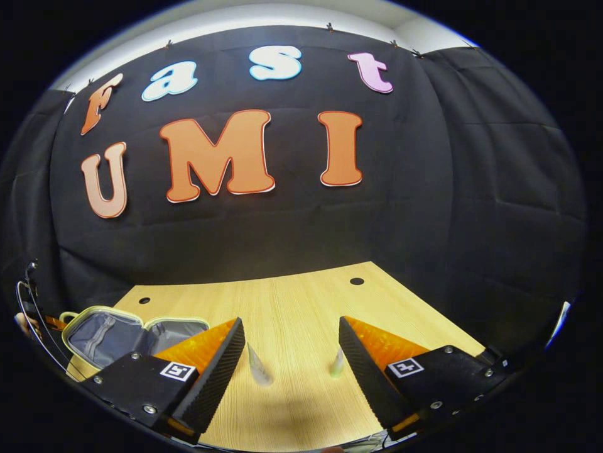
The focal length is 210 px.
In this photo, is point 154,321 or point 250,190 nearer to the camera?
point 154,321

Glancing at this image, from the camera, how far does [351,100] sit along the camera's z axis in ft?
1.904

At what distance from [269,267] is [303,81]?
2.561 ft

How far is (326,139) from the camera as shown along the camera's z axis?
2.025 ft

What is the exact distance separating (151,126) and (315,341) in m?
0.872

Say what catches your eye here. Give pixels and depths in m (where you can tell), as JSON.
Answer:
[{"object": "table", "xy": [291, 302], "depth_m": 0.595}, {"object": "greenish tube", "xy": [336, 363], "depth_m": 0.332}, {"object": "clear tube", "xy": [258, 366]}]

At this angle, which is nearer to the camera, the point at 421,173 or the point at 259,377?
the point at 259,377

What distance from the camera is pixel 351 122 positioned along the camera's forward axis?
2.005ft

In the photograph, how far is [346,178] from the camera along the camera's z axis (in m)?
0.685

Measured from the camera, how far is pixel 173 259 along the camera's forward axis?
644mm

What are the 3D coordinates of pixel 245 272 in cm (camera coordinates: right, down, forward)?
(-21.3, 20.0, 73.4)

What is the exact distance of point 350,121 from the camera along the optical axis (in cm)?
60.9

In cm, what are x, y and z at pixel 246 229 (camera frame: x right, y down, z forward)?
(-18.6, 1.0, 66.9)

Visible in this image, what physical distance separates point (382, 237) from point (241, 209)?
0.583m

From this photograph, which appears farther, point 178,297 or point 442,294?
point 442,294

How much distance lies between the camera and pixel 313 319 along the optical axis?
50.8cm

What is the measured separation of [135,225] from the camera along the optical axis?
555 millimetres

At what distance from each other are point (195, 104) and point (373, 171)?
67.4 cm
